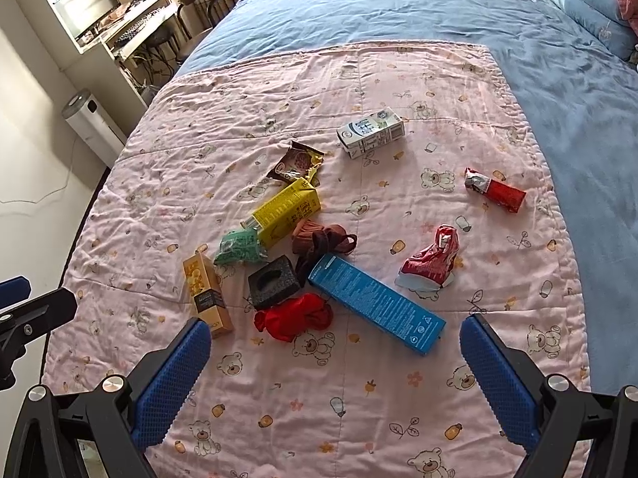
To grasp the blue box, what opening width is needed?
Answer: 4.5 centimeters
Which one is more distant from the lens: the pink bear-print quilt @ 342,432 or the red wrapper @ 503,194?
Answer: The red wrapper
